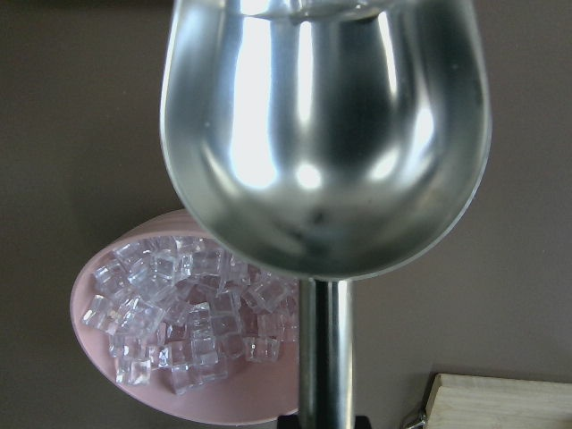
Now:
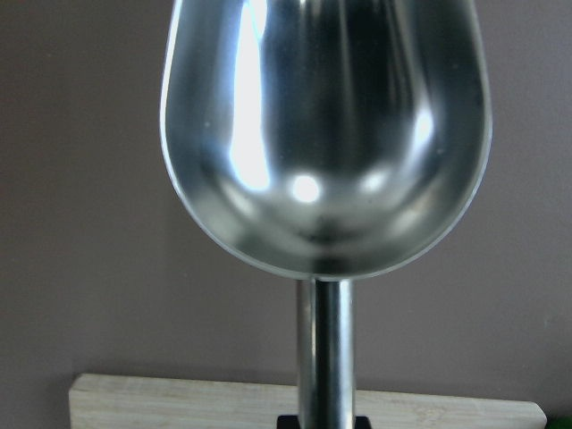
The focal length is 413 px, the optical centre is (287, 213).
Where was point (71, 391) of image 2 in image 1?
[440, 388]
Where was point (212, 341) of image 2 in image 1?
[536, 358]
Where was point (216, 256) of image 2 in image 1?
[558, 311]
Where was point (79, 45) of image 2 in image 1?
[501, 188]
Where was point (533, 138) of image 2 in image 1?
out of view
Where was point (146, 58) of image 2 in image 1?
[549, 195]
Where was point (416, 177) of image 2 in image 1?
moved
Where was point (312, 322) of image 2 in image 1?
moved
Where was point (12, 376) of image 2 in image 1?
[388, 372]
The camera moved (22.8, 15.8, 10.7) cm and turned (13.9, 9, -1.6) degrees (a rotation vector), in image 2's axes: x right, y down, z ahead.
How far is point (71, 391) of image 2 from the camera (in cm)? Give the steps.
In image 1: (440, 388)
Lens distortion: small
Corrected for the turn = (440, 388) rotated by (-13.9, -9, 1.6) degrees = (379, 514)
Shift in x = 379 - 71 = 308 px
Pixels from centre = 379 - 287 = 92 px
Depth = (focal length * move right - pixels from centre * move ahead) / shift = (413 * 22.8 - 92 * 10.7) / 308 = (9416.4 - 984.4) / 308 = 8432 / 308 = 27.4 cm
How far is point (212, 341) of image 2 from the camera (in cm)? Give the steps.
In image 1: (536, 358)
Lens distortion: small
Corrected for the turn = (536, 358) rotated by (-13.9, -9, 1.6) degrees = (473, 472)
Shift in x = 473 - 212 = 261 px
Pixels from centre = 473 - 287 = 186 px
Depth = (focal length * move right - pixels from centre * move ahead) / shift = (413 * 22.8 - 186 * 10.7) / 261 = (9416.4 - 1990.2) / 261 = 7426.2 / 261 = 28.5 cm
